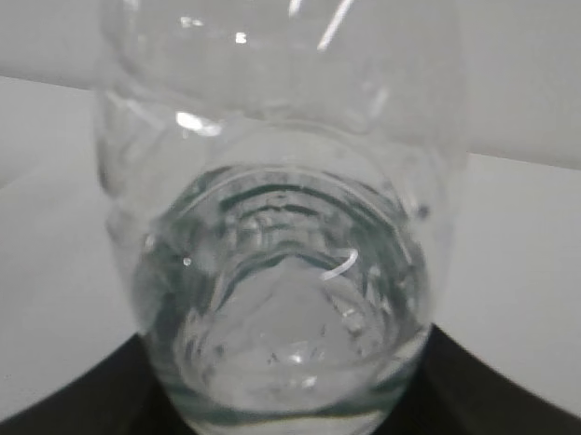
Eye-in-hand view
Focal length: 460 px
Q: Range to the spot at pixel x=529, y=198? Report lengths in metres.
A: 0.377 metres.
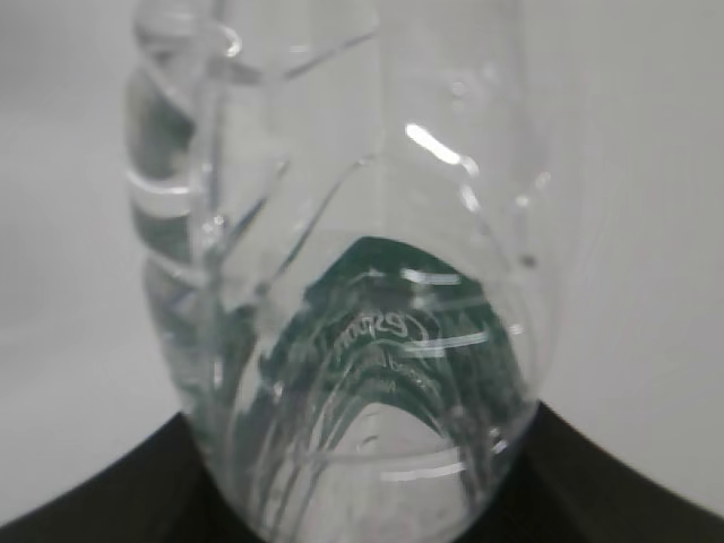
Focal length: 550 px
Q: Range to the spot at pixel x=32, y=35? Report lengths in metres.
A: 0.205 metres.
